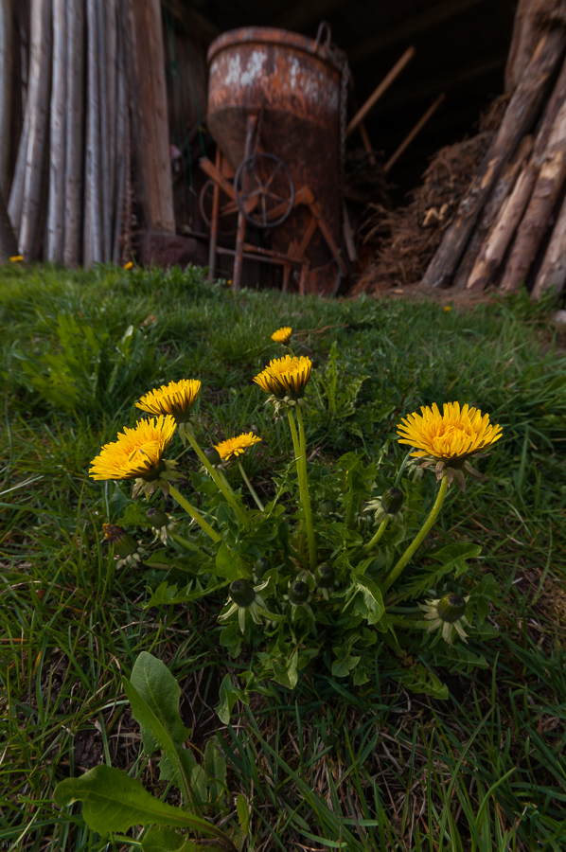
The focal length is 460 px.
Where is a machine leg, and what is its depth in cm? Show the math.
Location: (239, 215)
Edge pixels: (234, 289), (255, 115)
Apparent size = √((255 - 234)² + (289 - 115)²) = 175 px
Actual size ≈ 111.6 cm
Depth = focal length · actual size / apparent size = 460 · 111.6 / 175 = 293.3 cm
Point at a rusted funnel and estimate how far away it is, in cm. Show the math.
Location: (283, 119)
Edge pixels: (251, 26), (332, 286)
Apparent size = √((332 - 251)² + (286 - 26)²) = 272 px
Actual size ≈ 172.5 cm
Depth = focal length · actual size / apparent size = 460 · 172.5 / 272 = 291.7 cm
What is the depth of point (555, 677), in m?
0.91
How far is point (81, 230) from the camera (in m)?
2.65
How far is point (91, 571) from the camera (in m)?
0.99
